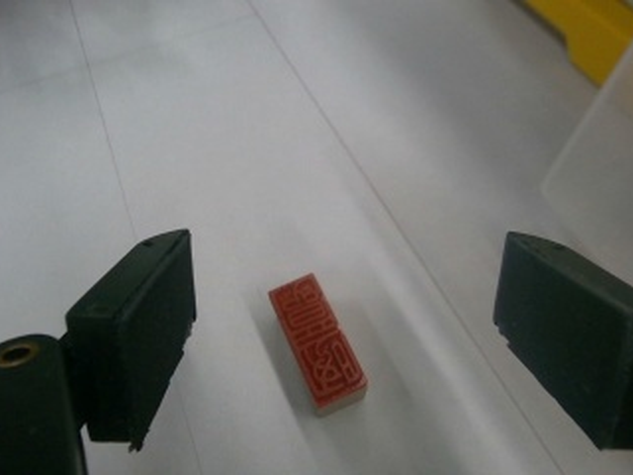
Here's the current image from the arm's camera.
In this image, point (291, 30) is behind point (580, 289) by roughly 5.8 inches.
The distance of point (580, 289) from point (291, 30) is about 7.8 inches.
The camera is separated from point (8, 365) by 2.4 inches.
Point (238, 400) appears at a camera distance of 5.3 inches.
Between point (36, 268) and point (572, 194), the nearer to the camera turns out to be point (572, 194).
